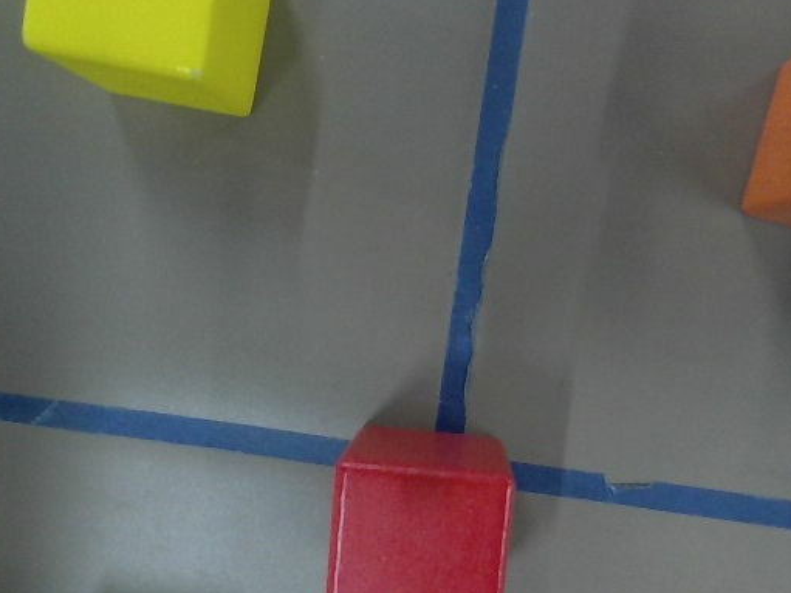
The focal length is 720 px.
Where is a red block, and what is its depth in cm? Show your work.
Pixel: (421, 497)
Edges: (333, 525), (509, 541)
Size in pixels = √((509 − 333)² + (541 − 525)²) = 177 px
True size ≈ 4.8 cm
Distance from the camera = focal length × true size ÷ size in pixels = 720 × 4.8 ÷ 177 = 19.5 cm
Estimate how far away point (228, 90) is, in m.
0.206
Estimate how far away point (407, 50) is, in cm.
22.8
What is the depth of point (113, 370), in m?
0.244
